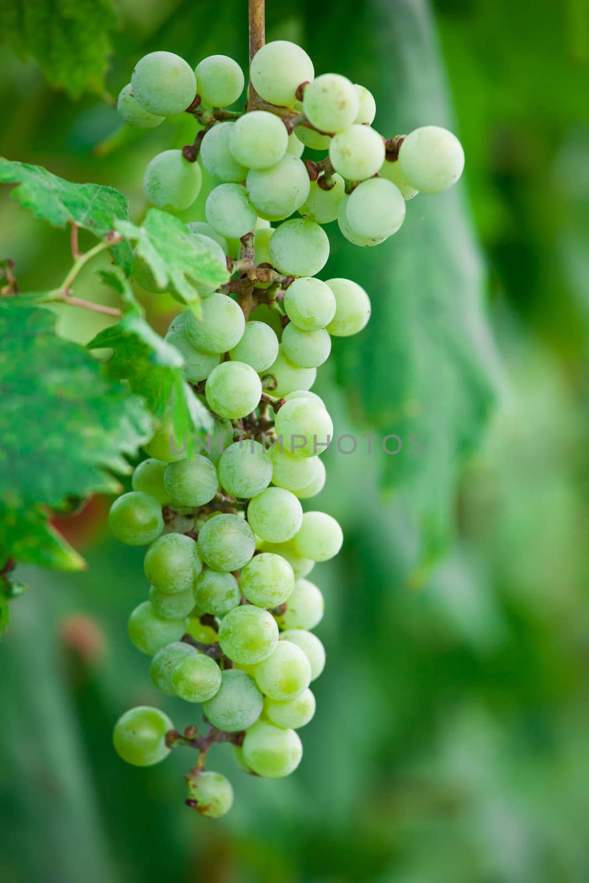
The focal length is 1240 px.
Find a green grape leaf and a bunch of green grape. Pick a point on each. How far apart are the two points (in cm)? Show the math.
Green grape leaf: at (149, 364), depth ≈ 29.4 cm
Bunch of green grape: at (237, 364), depth ≈ 29.6 cm
Difference in the image plane ≈ 2.1 cm
Depth difference = 29.6 - 29.4 = 0.2 cm
Straight-line distance = √(difference in the image plane² + depth difference²) = √(2.1² + 0.2²) = 2.1 cm
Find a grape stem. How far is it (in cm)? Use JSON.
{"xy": [202, 740], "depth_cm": 32.3}
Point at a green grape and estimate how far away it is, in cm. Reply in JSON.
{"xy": [431, 159], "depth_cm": 28.6}
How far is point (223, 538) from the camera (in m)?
0.306
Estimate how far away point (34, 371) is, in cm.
27.0
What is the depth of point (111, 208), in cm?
30.5
